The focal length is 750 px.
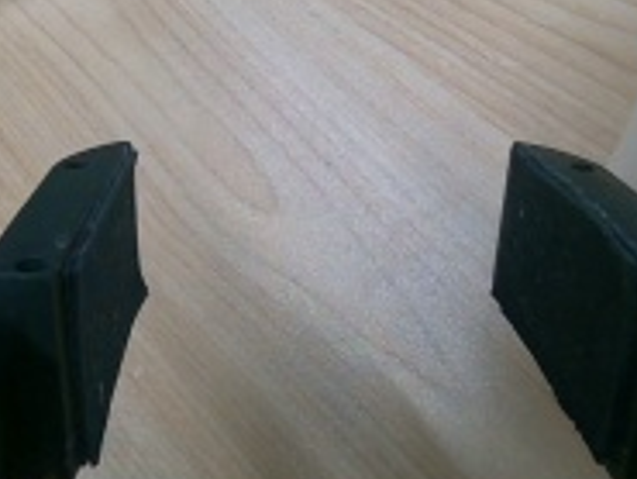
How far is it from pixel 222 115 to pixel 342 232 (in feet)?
0.123

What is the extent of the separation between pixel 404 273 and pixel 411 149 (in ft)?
0.092

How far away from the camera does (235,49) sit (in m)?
0.167

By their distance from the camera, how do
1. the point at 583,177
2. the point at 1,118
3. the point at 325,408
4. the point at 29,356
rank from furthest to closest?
the point at 1,118 → the point at 325,408 → the point at 583,177 → the point at 29,356

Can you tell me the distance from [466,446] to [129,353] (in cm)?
6.1

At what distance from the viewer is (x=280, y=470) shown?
128 mm

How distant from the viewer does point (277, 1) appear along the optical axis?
17.4cm

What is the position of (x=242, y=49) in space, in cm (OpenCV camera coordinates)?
(-1.7, -4.3, 16.7)

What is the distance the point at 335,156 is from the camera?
0.509 ft

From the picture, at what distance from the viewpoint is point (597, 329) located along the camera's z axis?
85 mm

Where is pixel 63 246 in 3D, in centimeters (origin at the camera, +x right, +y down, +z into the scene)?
(-2.6, 0.1, 7.5)

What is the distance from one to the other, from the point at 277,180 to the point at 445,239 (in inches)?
1.39

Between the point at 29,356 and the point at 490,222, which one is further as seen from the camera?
the point at 490,222

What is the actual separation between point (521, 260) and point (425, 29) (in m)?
0.086

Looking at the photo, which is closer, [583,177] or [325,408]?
[583,177]

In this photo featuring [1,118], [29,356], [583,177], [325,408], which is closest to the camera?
[29,356]

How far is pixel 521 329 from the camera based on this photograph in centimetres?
10.3

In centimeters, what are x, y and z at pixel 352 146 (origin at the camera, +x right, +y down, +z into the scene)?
(0.7, -2.0, 15.6)

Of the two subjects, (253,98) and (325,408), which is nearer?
(325,408)

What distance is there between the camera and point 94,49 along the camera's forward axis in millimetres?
166

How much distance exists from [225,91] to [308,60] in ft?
0.066

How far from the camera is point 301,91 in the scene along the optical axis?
0.162 meters

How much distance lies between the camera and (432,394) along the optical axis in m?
0.135
